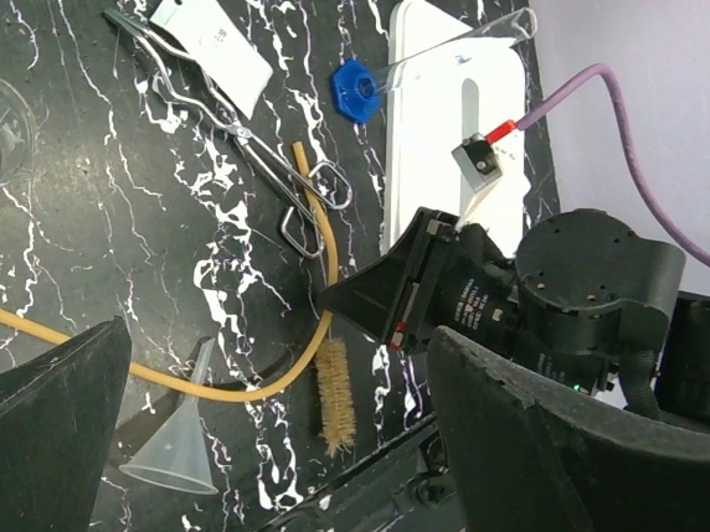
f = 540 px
* **the blue cap width across (mm):** 51
* **sensor-to-blue cap distance (mm):** 475
* **measured depth of the small tube near (513, 29) (mm):** 347
